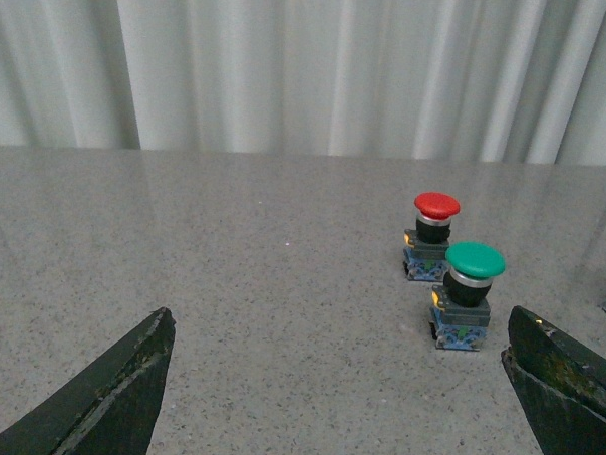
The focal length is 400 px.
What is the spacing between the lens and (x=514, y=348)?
3.73 inches

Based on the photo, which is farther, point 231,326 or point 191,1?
point 191,1

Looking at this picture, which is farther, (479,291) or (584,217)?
(584,217)

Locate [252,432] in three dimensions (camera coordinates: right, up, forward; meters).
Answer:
(-0.030, -0.122, 0.236)

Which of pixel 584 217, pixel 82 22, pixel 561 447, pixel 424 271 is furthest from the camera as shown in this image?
pixel 82 22

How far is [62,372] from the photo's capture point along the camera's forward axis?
0.887 feet

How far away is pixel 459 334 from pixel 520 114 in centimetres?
52.9

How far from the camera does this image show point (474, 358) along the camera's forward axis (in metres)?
0.292

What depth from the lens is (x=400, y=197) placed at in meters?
0.540

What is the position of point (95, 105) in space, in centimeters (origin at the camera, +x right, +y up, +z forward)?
(-33.9, 19.8, 64.8)

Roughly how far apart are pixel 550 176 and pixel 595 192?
0.068 meters

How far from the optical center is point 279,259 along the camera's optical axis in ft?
1.309

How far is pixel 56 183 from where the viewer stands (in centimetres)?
55.2

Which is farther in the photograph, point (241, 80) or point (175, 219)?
point (241, 80)

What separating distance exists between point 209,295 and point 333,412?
0.151 metres

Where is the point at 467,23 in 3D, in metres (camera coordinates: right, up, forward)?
(0.239, 0.297, 0.584)

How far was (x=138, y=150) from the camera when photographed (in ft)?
2.288

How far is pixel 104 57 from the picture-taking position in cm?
62.8

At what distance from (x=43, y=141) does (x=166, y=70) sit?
0.905 feet

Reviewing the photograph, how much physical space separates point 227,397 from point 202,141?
52.8cm

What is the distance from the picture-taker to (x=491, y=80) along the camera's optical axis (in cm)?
64.3

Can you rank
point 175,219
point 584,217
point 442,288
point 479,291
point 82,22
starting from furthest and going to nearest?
point 82,22
point 584,217
point 175,219
point 442,288
point 479,291

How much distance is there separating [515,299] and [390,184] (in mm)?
265
